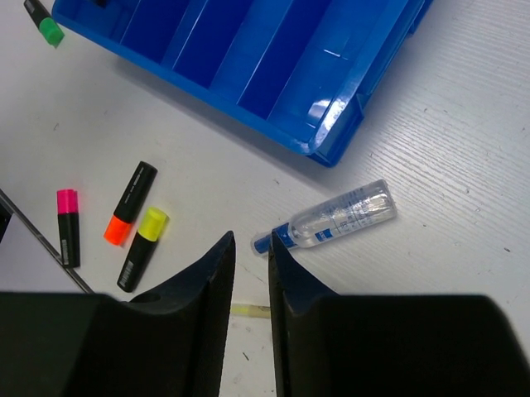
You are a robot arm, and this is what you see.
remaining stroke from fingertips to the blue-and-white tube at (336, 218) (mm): 78
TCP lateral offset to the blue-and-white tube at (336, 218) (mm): 65 right
